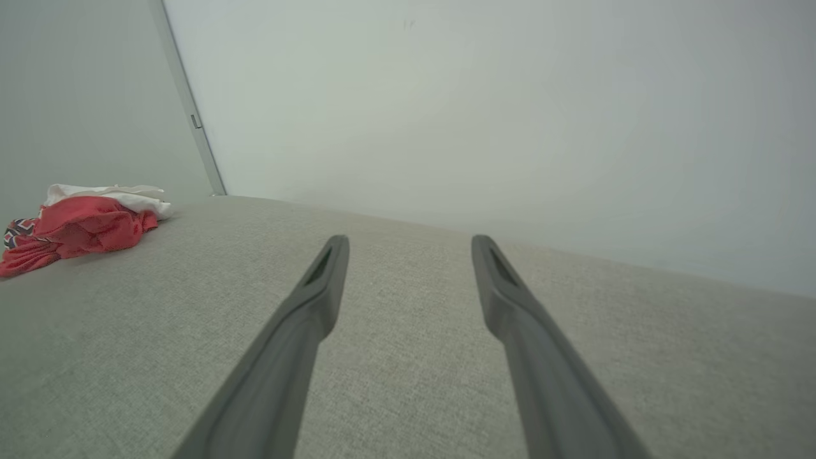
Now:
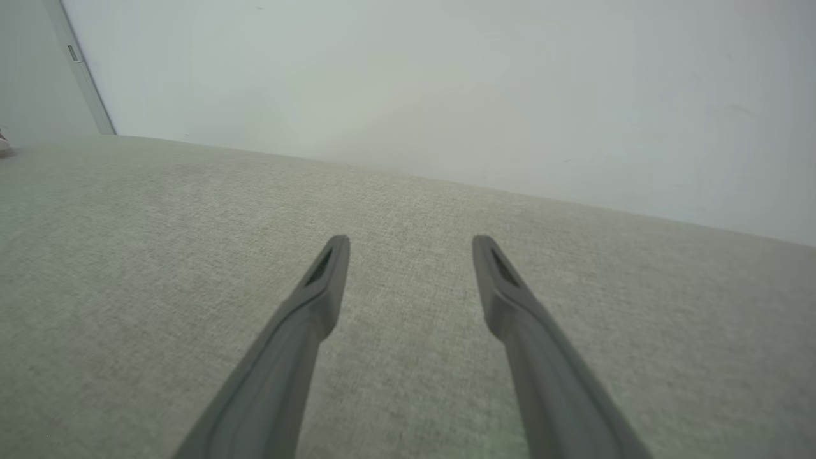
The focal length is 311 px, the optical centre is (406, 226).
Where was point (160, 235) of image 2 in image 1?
[342, 316]
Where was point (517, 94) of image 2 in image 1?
[605, 161]
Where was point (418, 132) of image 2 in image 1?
[504, 193]
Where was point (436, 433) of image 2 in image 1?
out of view
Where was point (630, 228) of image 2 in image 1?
[745, 311]
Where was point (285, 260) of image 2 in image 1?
[452, 345]
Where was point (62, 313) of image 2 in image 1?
hidden
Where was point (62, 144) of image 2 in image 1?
[208, 212]
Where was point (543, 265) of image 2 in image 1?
[675, 356]
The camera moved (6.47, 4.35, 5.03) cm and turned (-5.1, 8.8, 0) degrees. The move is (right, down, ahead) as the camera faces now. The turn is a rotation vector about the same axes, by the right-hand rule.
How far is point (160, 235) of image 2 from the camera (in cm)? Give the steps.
In image 1: (342, 316)
Lens distortion: small
Corrected for the turn = (342, 316) rotated by (5.1, -8.8, 0) degrees = (292, 290)
Parallax in x = 292 - 160 = 132 px
Pixels from centre = 292 - 406 = -114 px
Depth = (focal length · move right - pixels from centre · move ahead) / parallax = (311 · 6.47 - (-114) · 5.03) / 132 = (2012.17 - (-573.42)) / 132 = 2585.59 / 132 = 19.6 cm
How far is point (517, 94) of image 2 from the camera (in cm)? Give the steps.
In image 1: (605, 161)
Lens distortion: small
Corrected for the turn = (605, 161) rotated by (5.1, -8.8, 0) degrees = (547, 138)
Parallax in y = 138 - 94 = 44 px
Pixels from centre = 138 - 226 = -88 px
Depth = (focal length · move down - pixels from centre · move ahead) / parallax = (311 · 4.35 - (-88) · 5.03) / 44 = (1352.85 - (-442.64)) / 44 = 1795.49 / 44 = 40.8 cm
